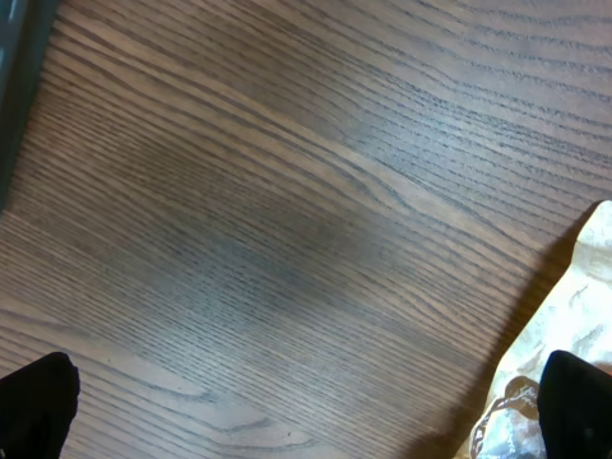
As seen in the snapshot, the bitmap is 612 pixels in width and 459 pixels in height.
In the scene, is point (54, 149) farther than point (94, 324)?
No

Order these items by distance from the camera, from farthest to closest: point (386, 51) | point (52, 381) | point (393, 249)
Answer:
point (393, 249) > point (386, 51) > point (52, 381)

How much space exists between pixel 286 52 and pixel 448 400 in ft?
0.68

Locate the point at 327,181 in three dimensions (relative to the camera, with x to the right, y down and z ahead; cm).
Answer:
(1.0, -2.4, 20.9)

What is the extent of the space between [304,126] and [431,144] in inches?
2.47

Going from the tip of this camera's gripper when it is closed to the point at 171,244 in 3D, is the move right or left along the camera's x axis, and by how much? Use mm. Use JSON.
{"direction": "left", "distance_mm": 68}

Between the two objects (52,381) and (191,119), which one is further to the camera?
(191,119)

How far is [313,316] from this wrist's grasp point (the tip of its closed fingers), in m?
0.13

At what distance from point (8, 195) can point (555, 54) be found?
0.923ft

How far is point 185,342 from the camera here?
0.23m

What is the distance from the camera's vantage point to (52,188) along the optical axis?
213 millimetres

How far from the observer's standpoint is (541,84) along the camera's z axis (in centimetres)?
19.6

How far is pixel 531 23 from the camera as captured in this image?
0.622 feet

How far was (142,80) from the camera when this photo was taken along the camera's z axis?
199mm

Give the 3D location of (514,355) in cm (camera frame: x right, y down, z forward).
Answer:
(4.3, 2.6, 8.6)

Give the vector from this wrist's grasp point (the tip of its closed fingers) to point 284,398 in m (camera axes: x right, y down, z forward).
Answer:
(-0.009, 0.065, 0.146)

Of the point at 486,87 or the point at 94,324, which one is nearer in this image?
the point at 486,87

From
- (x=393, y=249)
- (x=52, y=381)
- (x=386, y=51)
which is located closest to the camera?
(x=52, y=381)

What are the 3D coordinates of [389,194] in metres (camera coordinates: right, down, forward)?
(0.042, -0.018, 0.210)

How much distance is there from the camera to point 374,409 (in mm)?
241

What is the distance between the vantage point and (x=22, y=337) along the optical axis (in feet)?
0.77

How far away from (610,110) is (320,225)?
148mm

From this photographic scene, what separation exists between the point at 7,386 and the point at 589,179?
241mm

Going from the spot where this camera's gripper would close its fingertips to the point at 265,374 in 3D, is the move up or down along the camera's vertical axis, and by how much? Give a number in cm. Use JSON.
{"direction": "down", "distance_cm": 4.9}

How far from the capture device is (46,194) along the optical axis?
0.21 m

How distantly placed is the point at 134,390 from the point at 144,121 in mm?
156

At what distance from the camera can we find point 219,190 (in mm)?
211
